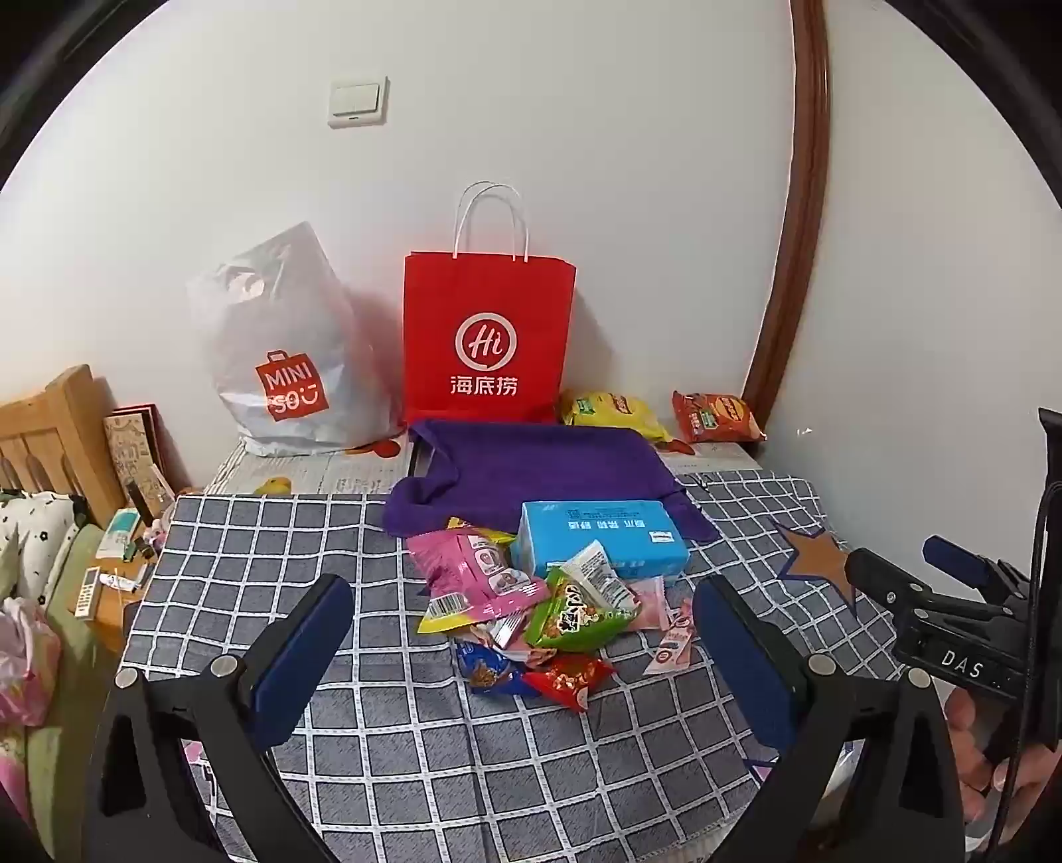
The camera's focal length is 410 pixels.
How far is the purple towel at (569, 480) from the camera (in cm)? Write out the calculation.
Physical size ≈ 33.3 cm
Edges: (408, 477), (677, 483)
Size in the image = sqrt((677 - 408)^2 + (483 - 477)^2) = 269 px
Depth = focal length * physical size / size in the image = 410 * 33.3 / 269 = 50.8 cm
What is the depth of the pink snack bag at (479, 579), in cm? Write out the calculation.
Physical size ≈ 7.0 cm
Edges: (472, 530), (485, 620)
Size in the image = sqrt((485 - 472)^2 + (620 - 530)^2) = 91 px
Depth = focal length * physical size / size in the image = 410 * 7.0 / 91 = 31.5 cm
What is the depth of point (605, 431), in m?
0.623
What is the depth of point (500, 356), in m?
0.559
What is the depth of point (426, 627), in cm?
29.7
